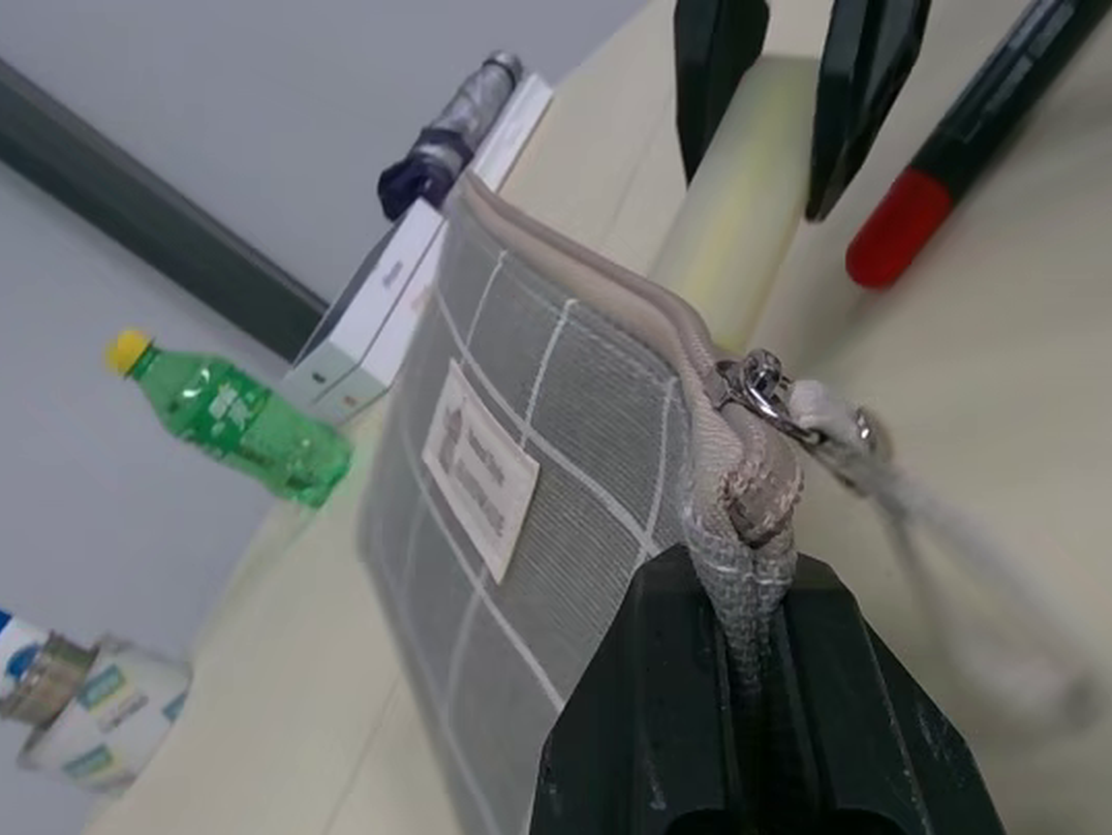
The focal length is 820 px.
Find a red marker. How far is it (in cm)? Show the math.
Pixel: (976, 127)
Endpoints: (948, 114), (1000, 154)
Size in the image = √((1000 - 948)² + (154 - 114)²) = 66 px
True size ≈ 1.9 cm
Distance = focal length · true size / size in the image = 820 · 1.9 / 66 = 23.6 cm
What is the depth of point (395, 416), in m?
0.239
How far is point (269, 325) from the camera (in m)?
0.922
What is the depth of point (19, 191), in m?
0.816
